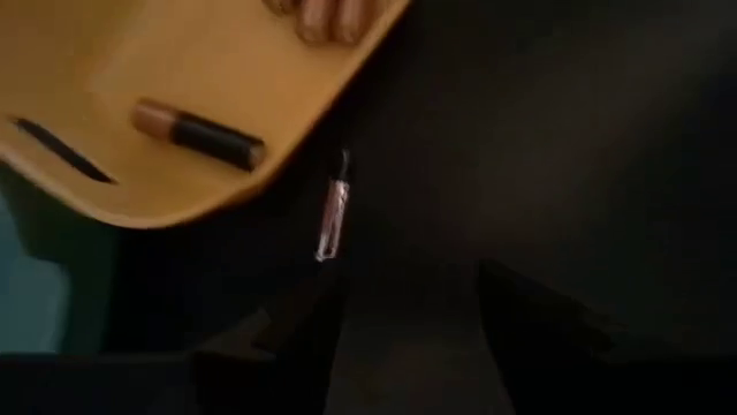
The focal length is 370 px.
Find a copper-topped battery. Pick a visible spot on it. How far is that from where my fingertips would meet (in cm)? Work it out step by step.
Where the fingertips would meet: at (405, 276), depth ≈ 11.0 cm
Copper-topped battery: at (162, 121), depth ≈ 13.7 cm
Forward = object depth - fingertip depth = 13.7 - 11.0 = 2.7 cm
Right of the fingertips ≈ -8.7 cm
Down from the fingertips ≈ -5.2 cm
Straight-line distance = √(forward² + right² + down²) = √(2.7² + (-8.7)² + (-5.2)²) = 10.5 cm
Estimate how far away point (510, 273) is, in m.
0.093
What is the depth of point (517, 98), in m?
0.154
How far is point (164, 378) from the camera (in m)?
0.035
